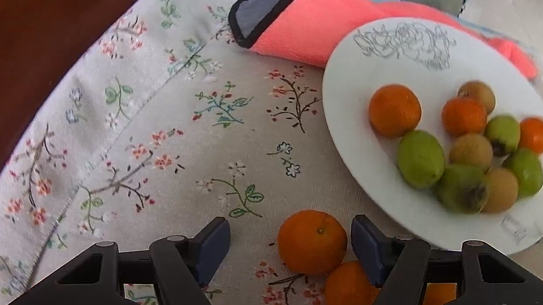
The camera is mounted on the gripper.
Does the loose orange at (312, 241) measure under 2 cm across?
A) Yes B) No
B
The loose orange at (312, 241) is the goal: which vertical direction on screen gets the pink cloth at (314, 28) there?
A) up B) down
B
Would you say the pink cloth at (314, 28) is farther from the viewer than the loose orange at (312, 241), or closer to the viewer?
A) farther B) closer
A
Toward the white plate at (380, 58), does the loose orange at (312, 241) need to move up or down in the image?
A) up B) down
A
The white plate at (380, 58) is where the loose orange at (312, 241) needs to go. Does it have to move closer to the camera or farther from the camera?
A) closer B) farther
B
